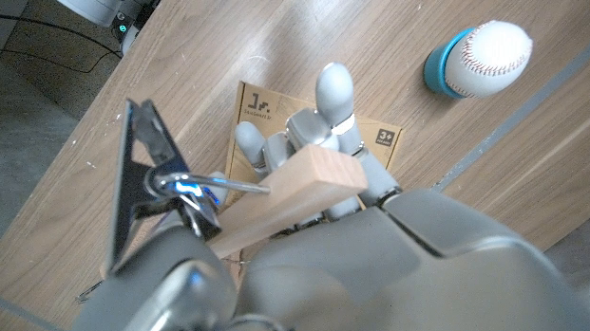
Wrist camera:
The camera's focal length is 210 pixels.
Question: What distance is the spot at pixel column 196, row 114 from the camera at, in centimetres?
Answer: Depth: 29.4 centimetres.

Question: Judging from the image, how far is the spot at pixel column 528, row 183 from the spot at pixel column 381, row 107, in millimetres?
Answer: They're about 301 millimetres apart.

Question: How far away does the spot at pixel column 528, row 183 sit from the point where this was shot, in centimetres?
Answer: 37.6 centimetres, roughly.

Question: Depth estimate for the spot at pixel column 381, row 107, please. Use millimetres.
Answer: Close to 314 millimetres.

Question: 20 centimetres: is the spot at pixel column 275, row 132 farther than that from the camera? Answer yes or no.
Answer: yes

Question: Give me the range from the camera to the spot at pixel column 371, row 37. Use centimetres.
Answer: I'd say 28.8 centimetres.

